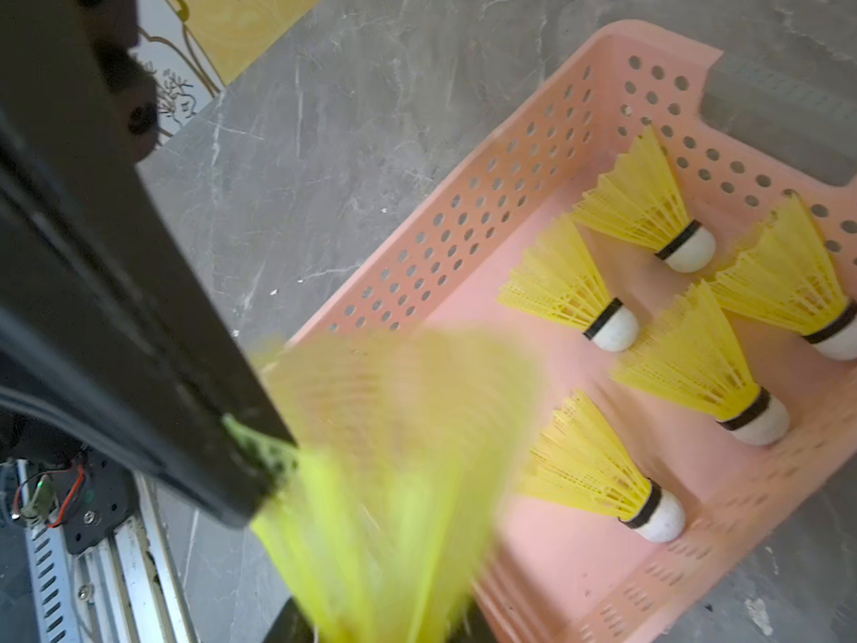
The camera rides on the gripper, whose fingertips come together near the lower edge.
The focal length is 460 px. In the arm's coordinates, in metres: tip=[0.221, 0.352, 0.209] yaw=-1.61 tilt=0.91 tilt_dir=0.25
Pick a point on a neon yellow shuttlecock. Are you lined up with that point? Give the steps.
Neon yellow shuttlecock: pixel (634, 205)
Going straight down, the gripper lands at: (491, 587)
Offset right in the image ≈ 0.104 m
Offset up in the image ≈ 0.191 m
Image right, in the arm's axes = (cos(yaw), sin(yaw)) = (cos(-1.61), sin(-1.61)) = (-0.039, -0.999)
Image up, in the arm's axes = (-sin(yaw), cos(yaw)) = (0.999, -0.039)
Move = offset right × image right + offset up × image up = 0.104 × (-0.039, -0.999) + 0.191 × (0.999, -0.039) = (0.187, -0.111) m
New position = tip + move = (0.221, 0.352) + (0.187, -0.111) = (0.408, 0.241) m
Distance to move = √(0.187² + (-0.111)²) = 0.217 m
Lined up (within 0.02 m)? 0.217 ≥ 0.02, so no
